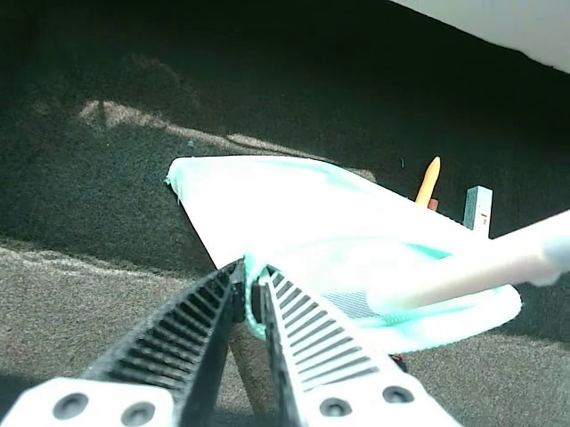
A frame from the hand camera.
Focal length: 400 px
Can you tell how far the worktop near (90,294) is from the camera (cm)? 25.8 cm
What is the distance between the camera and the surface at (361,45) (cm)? 30.7 cm
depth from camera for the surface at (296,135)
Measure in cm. 29.1 cm
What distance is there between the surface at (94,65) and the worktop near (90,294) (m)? 0.153 m
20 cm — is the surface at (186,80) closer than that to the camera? nope
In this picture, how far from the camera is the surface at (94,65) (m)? 0.273 m
